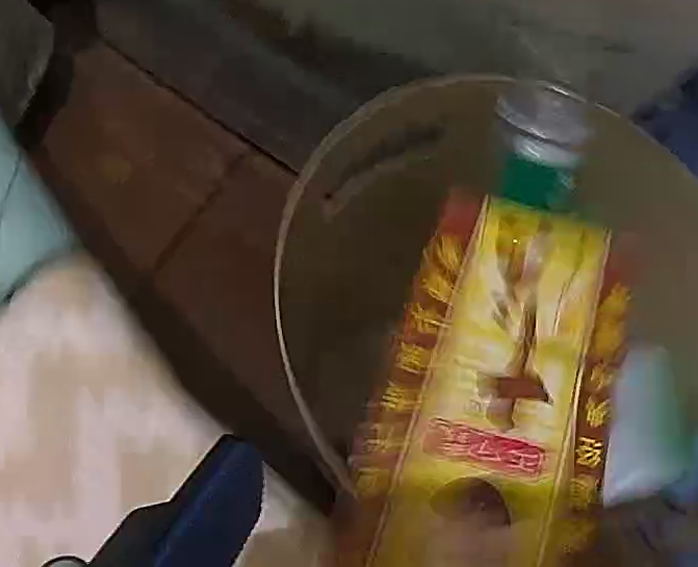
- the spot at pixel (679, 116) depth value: 52 cm
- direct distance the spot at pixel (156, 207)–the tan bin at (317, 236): 24 cm
